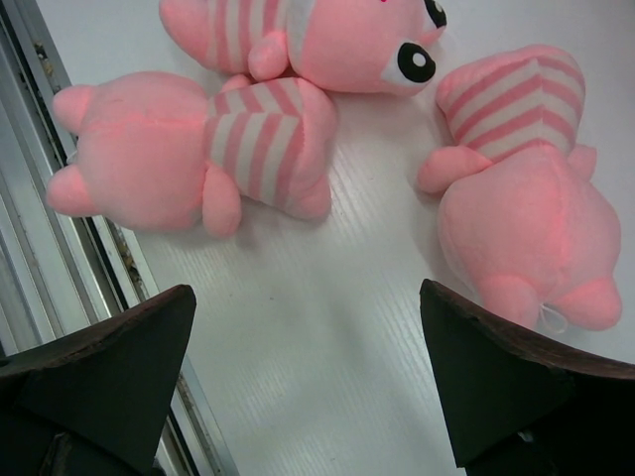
Operator: How far is pixel (100, 109) from where the picture was taken?
Robot: 25.0 cm
Operator: How far is the pigs near (190, 159) from where the picture was taken?
Robot: 25.2 cm
Operator: How far is pixel (0, 225) from where the picture was taken?
Robot: 32.3 cm
Operator: How far is pixel (165, 112) from where the picture was taken?
Robot: 24.8 cm
Operator: How far is pixel (421, 137) from where the picture was taken?
Robot: 31.4 cm
